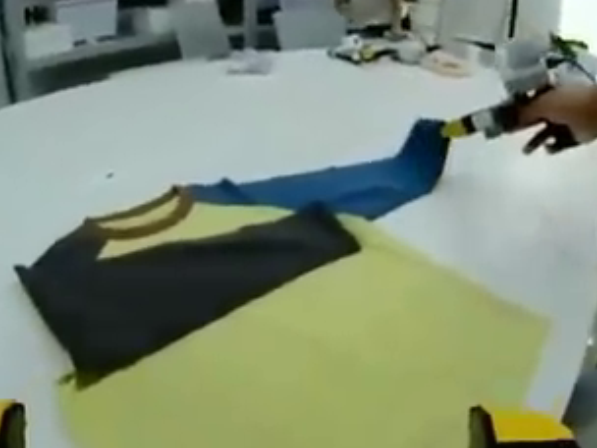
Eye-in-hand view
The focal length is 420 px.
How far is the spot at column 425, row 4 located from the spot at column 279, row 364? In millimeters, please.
5087

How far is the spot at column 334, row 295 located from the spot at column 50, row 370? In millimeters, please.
249

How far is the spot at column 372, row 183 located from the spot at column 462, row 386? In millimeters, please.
322

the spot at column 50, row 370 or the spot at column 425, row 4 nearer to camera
spot at column 50, row 370

